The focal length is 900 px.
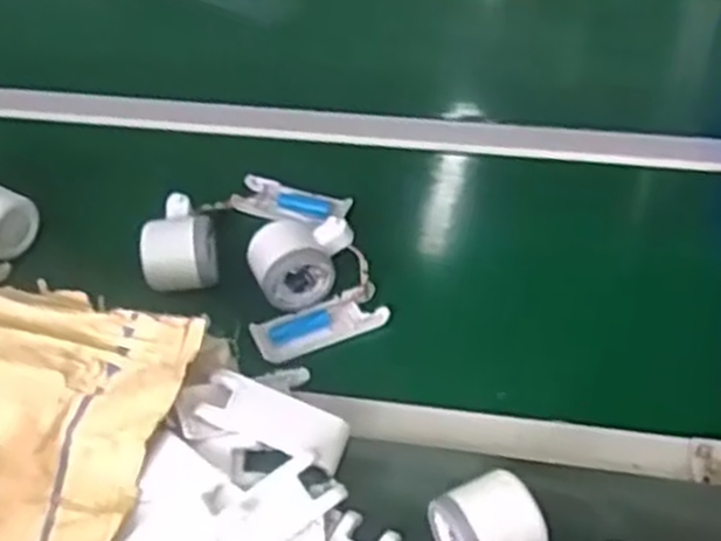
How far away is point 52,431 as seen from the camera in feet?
1.88

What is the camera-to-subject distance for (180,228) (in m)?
0.75

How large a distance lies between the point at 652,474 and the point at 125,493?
351 mm

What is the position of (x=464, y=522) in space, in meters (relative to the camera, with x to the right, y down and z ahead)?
(0.062, 0.151, 0.538)

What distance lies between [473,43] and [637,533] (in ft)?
2.89

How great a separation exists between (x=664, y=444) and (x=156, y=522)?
0.34 metres

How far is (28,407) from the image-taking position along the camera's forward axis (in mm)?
564

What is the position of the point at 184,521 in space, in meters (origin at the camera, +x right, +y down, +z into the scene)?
(-0.110, 0.156, 0.562)

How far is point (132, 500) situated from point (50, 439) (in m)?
0.07

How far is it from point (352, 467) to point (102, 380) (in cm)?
18.0

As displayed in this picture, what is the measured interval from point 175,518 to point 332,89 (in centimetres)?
91.4

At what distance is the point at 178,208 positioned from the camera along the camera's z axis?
0.78 meters

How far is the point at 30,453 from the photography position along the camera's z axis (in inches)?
22.47

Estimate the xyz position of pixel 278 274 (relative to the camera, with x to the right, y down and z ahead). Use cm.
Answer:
(-6.5, 0.3, 71.3)

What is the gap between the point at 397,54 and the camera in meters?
1.34

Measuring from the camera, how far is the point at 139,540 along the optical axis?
22.08 inches

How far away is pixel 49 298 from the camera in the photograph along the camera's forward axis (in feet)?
1.93

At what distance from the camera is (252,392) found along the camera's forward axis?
62.3 cm
